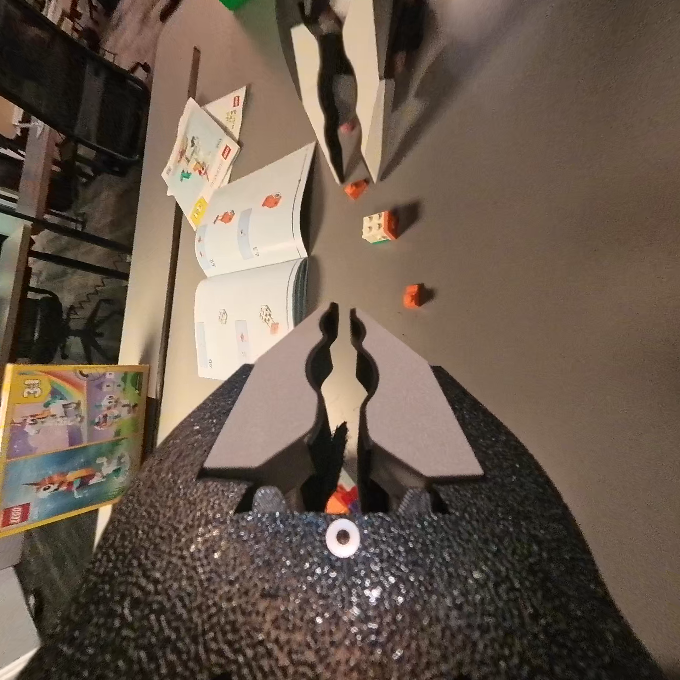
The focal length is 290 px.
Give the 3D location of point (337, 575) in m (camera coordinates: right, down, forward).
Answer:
(0.000, 0.037, 0.045)

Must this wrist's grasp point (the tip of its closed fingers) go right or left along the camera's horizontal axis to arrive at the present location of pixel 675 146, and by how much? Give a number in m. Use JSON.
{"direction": "right", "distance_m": 0.167}

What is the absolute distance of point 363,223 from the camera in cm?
22.6

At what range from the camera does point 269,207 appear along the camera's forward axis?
0.29m

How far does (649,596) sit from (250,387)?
0.21 meters

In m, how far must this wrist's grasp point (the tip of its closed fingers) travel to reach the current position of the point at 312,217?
0.17

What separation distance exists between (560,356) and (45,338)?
3077 mm

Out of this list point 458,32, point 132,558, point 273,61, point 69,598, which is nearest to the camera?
point 132,558

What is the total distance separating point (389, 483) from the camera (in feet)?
0.23

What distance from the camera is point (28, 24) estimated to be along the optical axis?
1270 millimetres

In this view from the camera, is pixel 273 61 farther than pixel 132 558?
Yes

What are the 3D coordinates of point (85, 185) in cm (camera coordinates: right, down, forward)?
(-315.6, -191.3, 353.8)

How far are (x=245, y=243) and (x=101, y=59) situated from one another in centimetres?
214.6

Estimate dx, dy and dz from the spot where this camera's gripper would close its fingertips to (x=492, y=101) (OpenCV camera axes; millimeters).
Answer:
(103, -148, 42)

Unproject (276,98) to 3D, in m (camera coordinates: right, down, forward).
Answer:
(-0.073, -0.279, 0.330)

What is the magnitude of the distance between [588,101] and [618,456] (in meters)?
0.20

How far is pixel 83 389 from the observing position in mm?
375

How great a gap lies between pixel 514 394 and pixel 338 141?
236 millimetres

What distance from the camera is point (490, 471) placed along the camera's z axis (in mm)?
64

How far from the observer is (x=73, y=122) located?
1447 millimetres

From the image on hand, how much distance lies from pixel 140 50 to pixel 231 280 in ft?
14.07

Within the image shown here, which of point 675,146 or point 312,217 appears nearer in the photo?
point 675,146

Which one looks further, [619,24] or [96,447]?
[96,447]

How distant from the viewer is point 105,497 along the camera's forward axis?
1.275 feet

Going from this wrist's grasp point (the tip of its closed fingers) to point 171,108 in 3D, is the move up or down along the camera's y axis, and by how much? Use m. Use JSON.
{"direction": "up", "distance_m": 0.383}

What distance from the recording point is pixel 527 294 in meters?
0.17

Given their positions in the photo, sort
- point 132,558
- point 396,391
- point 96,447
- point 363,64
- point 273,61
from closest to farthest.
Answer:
point 132,558 → point 396,391 → point 363,64 → point 273,61 → point 96,447
